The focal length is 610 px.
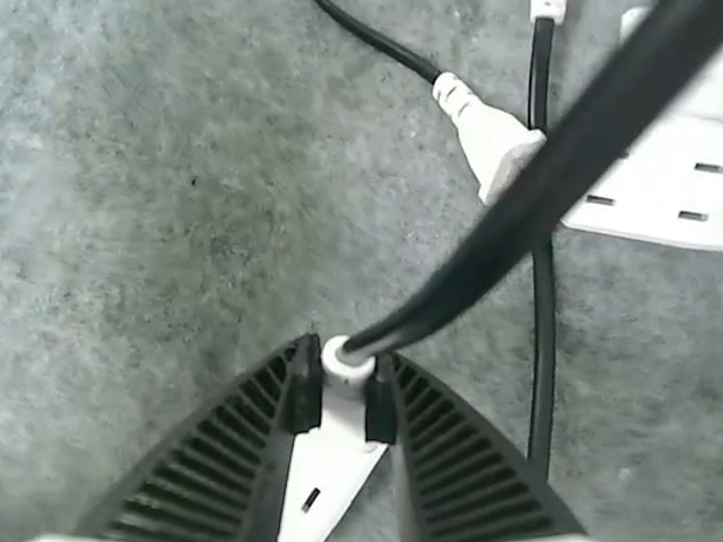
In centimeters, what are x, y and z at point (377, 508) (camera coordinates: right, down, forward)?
(0.4, 6.7, 17.5)

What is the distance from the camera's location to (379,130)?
0.612ft

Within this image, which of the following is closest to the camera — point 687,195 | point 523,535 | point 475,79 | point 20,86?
point 523,535

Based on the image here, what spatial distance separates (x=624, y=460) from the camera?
161 mm

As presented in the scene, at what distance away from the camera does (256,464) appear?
9.5 cm

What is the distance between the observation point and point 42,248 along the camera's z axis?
0.685 ft

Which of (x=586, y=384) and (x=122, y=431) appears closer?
(x=586, y=384)

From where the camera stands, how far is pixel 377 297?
7.14 inches

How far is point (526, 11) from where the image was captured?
180 millimetres

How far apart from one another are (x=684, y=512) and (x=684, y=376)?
34mm

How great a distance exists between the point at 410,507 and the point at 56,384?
15.4cm

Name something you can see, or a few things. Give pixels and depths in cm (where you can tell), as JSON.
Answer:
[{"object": "white outlet socket", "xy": [678, 195], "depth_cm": 15.1}, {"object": "white plug", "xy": [326, 460]}]

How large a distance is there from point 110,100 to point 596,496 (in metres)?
0.19

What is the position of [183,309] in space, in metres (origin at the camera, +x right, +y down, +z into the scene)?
(-0.056, 0.012, 0.195)

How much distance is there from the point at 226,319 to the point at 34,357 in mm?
69

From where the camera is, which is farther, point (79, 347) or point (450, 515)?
point (79, 347)

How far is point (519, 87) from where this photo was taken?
0.584ft

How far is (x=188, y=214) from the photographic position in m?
0.20
